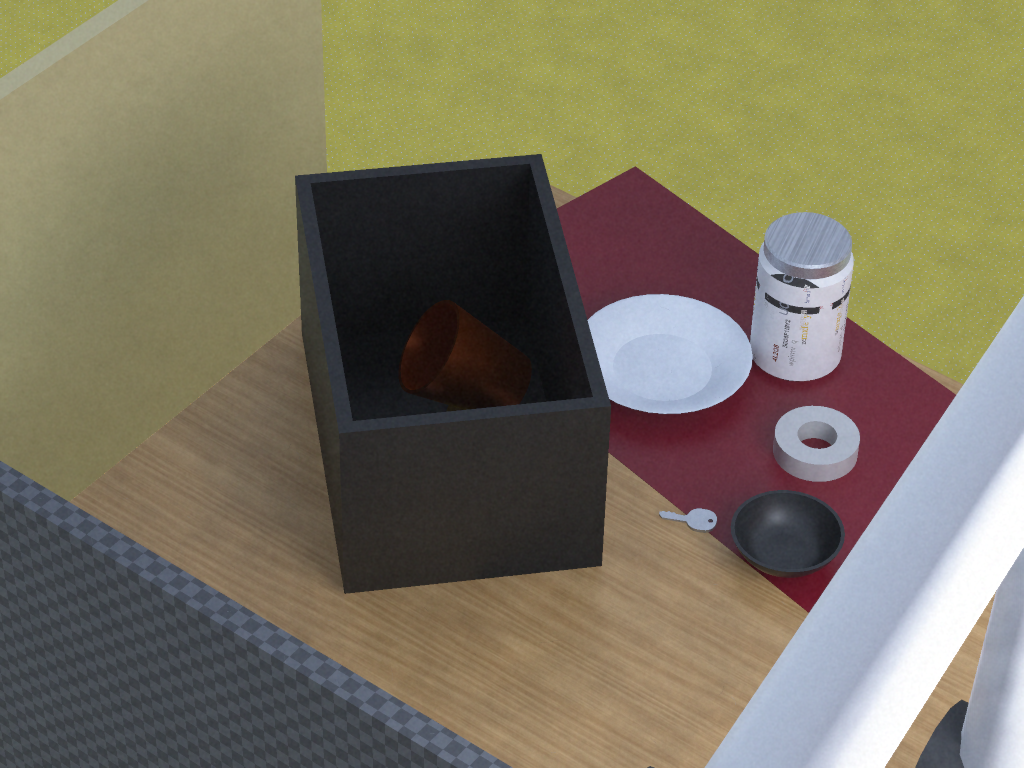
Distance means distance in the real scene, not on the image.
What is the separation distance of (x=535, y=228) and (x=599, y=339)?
129mm

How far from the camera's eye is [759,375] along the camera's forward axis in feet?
7.625

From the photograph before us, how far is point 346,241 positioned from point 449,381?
6.86 inches

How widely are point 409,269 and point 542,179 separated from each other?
5.77 inches

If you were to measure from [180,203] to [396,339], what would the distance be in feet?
1.002

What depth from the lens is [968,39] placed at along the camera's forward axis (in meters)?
4.139

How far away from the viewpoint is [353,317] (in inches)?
91.87

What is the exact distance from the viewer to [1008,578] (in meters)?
1.691

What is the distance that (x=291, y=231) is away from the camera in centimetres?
271.0

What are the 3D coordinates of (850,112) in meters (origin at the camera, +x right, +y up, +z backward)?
(0.484, 0.388, -4.004)

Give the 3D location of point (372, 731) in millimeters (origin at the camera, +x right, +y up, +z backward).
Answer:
(-84, -208, -1678)

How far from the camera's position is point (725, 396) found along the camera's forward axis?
2275mm

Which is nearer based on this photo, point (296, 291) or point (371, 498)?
point (371, 498)

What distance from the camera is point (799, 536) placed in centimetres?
218.3

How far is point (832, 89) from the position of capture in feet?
13.266

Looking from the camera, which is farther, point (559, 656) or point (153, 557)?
point (559, 656)

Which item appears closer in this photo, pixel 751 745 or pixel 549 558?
pixel 751 745
